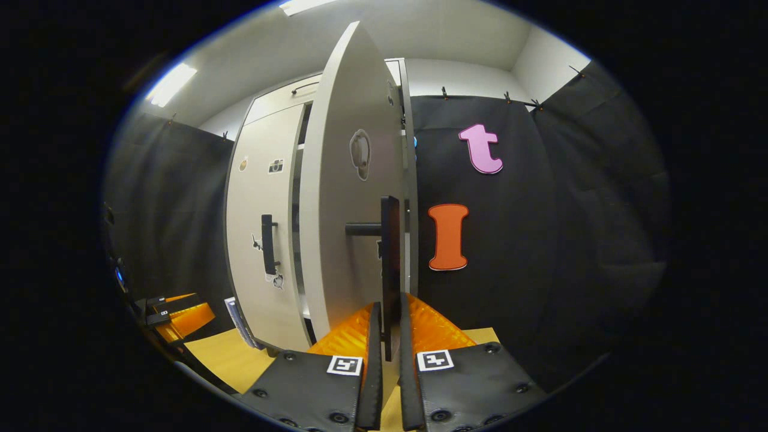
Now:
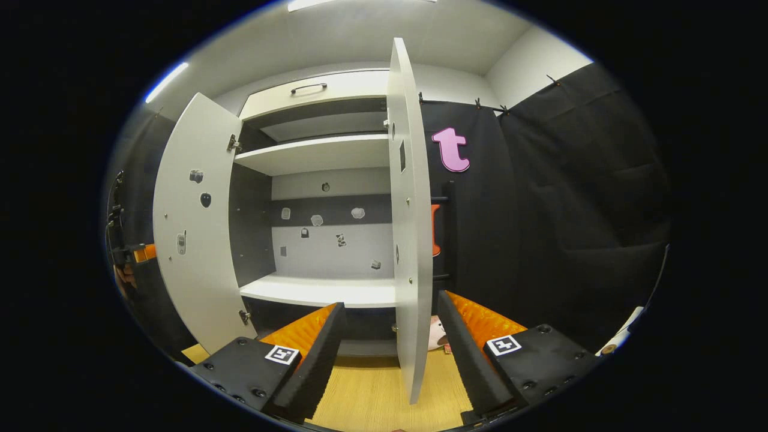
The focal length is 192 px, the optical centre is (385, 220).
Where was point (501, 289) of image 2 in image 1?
[530, 308]
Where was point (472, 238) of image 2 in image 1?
[504, 250]
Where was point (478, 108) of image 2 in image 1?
[508, 102]
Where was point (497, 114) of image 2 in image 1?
[529, 109]
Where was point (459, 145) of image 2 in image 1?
[490, 143]
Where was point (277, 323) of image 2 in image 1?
hidden
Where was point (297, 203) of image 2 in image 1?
hidden
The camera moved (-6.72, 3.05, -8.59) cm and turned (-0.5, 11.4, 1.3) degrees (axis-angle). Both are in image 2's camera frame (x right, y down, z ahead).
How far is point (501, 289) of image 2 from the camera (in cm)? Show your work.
Same point in image 1: (530, 308)
Lens distortion: too large to triangulate
Depth by eye ≈ 84.8 cm
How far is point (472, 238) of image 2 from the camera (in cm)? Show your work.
Same point in image 1: (504, 250)
Lens distortion: too large to triangulate
Depth by eye ≈ 88.2 cm
